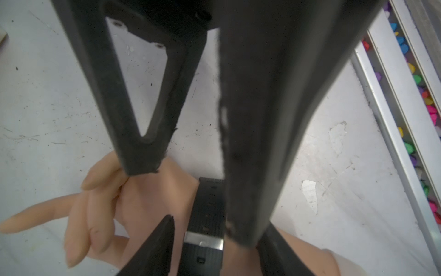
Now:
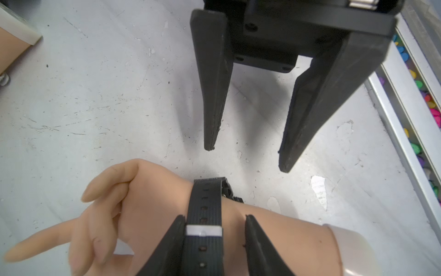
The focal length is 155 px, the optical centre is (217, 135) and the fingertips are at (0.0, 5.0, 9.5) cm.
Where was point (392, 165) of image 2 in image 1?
[384, 166]
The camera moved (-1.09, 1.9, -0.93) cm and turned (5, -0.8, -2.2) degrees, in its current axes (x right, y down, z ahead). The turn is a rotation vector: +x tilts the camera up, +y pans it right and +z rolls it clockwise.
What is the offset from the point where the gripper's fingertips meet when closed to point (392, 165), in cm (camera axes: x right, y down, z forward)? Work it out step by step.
Match in image 1: (384, 166)
Lens distortion: small
Corrected for the turn = (384, 166) rotated by (-5, 0.8, 2.2) degrees = (391, 188)
Disparity in y = 188 - 165 = 23 px
Pixels from centre = 188 - 135 = 53 px
Depth = (focal length * move down - pixels from centre * move ahead) / disparity = (155 * 1.9 - 53 * (-0.93)) / 23 = (294.5 - (-49.29)) / 23 = 343.79 / 23 = 14.9 cm
Right of the camera ~ 17.0 cm
Down from the camera ~ 2.6 cm
Offset = (right, down, depth) - fingertips = (17.0, 2.6, 14.9) - (0.0, 5.0, 9.5) = (17.0, -2.4, 5.4) cm
Is that point where the fingertips would close? no
